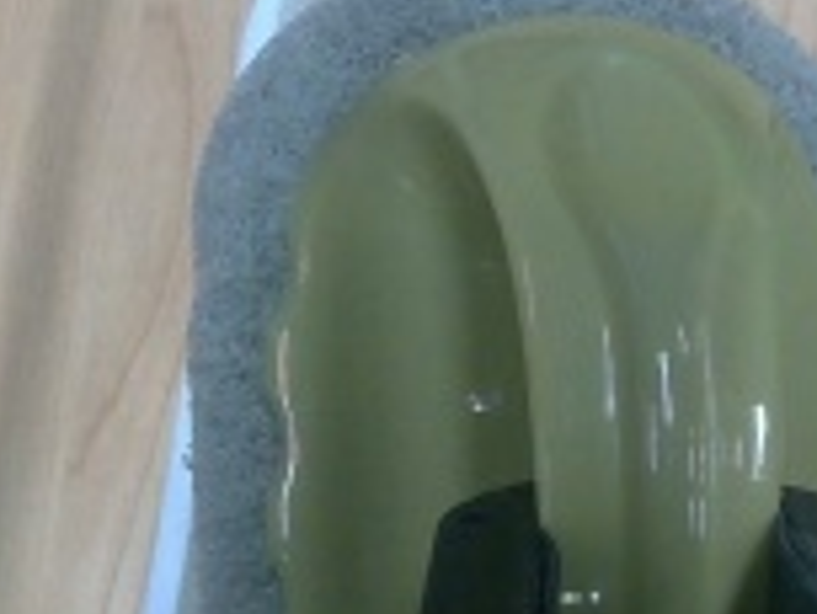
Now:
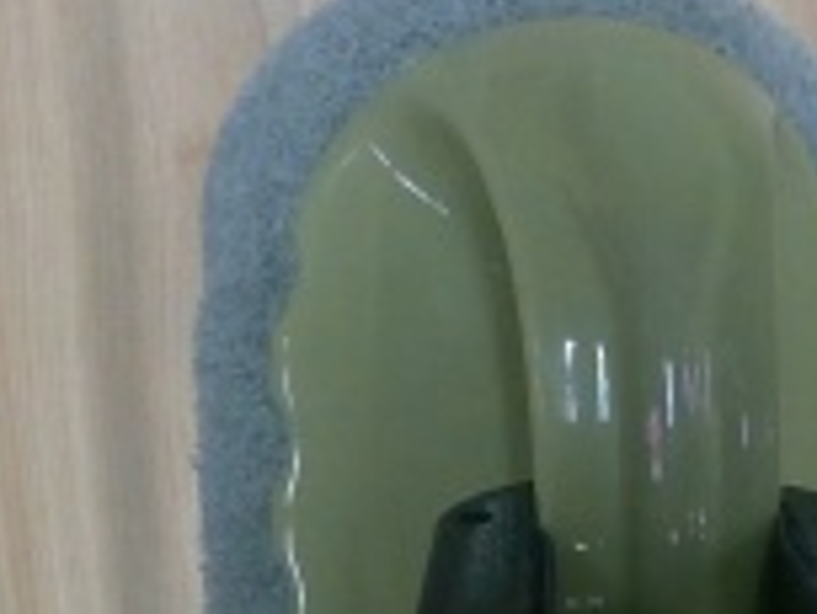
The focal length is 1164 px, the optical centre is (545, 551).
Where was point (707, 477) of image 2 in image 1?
moved
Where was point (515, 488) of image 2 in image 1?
moved
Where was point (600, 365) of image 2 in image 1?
moved
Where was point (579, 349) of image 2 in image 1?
moved
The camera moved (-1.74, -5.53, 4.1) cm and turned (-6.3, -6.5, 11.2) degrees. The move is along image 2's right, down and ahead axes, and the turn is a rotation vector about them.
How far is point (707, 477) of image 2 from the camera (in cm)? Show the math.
Same point in image 1: it moved, so can't triangulate
Depth by eye ~ 9.9 cm
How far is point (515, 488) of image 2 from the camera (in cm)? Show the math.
Same point in image 1: it moved, so can't triangulate
Depth by eye ~ 10.7 cm
